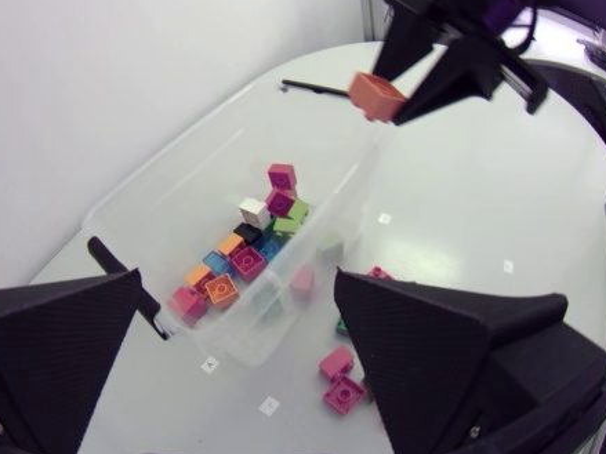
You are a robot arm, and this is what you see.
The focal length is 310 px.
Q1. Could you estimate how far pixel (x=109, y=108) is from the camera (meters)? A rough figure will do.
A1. approx. 0.46 meters

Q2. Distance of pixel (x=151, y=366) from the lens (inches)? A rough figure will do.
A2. approx. 13 inches

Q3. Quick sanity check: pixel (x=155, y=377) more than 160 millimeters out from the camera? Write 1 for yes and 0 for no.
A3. 1

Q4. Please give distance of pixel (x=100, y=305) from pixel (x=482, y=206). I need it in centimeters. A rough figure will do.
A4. approx. 49 centimeters

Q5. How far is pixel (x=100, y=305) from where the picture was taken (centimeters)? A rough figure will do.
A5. approx. 7 centimeters

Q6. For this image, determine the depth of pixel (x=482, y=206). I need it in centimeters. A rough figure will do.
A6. approx. 42 centimeters

